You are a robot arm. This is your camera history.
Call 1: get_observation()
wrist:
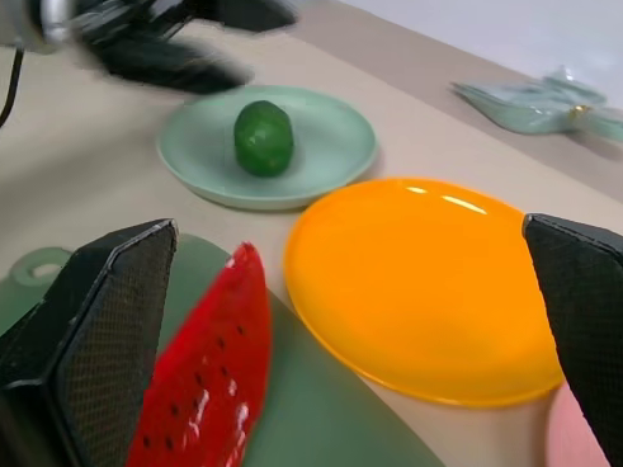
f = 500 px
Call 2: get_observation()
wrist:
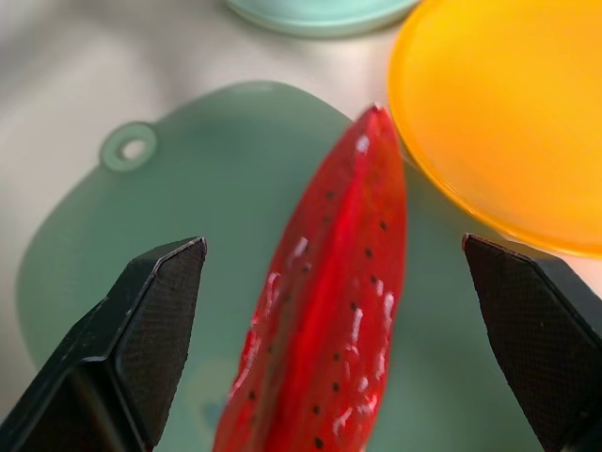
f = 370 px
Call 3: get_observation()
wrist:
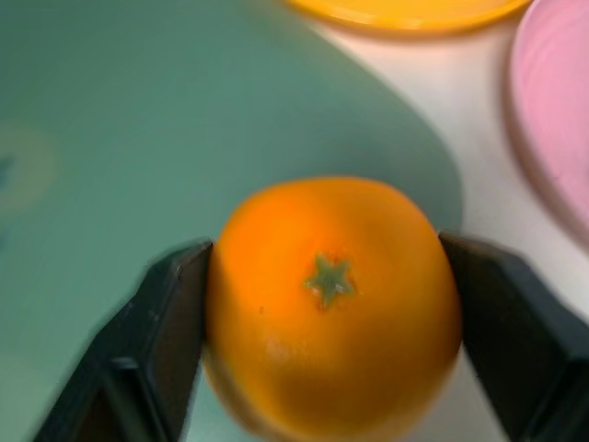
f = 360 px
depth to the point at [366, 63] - 0.18 m
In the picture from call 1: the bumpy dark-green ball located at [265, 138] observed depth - 0.41 m
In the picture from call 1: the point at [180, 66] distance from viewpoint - 0.26 m
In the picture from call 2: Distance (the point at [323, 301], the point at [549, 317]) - 0.06 m
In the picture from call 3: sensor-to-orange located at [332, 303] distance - 0.07 m
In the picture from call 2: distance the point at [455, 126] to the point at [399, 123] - 0.04 m
